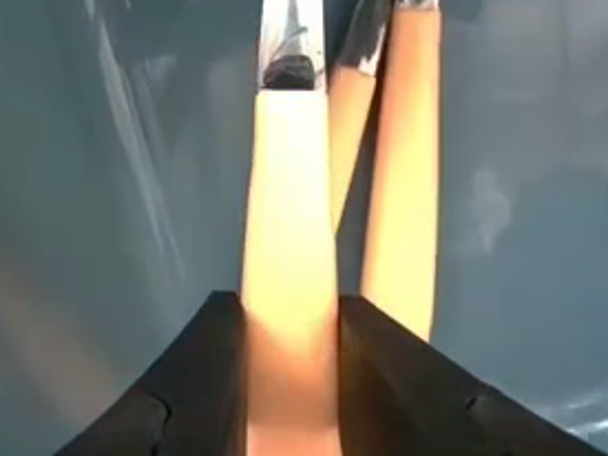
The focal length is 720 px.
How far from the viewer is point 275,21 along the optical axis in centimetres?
9.7

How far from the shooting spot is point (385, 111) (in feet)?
0.55

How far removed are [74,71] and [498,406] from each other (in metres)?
0.12

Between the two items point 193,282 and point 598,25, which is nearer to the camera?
point 598,25

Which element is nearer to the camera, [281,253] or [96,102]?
[281,253]

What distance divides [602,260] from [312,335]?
130 mm

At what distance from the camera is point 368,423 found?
0.273ft

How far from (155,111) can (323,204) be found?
0.09 meters

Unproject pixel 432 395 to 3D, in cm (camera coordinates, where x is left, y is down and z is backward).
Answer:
(-1.3, 1.7, -7.5)

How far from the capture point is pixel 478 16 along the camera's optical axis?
166 mm

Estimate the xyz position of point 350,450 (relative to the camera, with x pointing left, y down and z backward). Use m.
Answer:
(-0.005, 0.027, -0.091)

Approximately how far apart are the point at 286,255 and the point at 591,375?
15.6 cm

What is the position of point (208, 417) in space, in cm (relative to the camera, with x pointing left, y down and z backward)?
(0.9, 1.8, -6.7)

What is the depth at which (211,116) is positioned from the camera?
0.575 ft

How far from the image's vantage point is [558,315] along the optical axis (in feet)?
0.69

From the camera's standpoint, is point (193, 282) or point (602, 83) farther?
point (193, 282)

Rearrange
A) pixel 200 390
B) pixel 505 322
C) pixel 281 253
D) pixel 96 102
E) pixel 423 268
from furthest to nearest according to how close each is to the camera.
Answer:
pixel 505 322
pixel 423 268
pixel 96 102
pixel 281 253
pixel 200 390

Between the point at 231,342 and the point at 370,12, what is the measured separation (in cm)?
9.9

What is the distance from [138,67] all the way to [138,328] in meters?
0.07

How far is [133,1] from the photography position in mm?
159

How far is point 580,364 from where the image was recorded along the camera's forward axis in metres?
0.22

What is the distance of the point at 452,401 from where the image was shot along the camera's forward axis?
7.4cm

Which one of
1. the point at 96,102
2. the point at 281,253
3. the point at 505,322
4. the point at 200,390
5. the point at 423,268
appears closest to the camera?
the point at 200,390
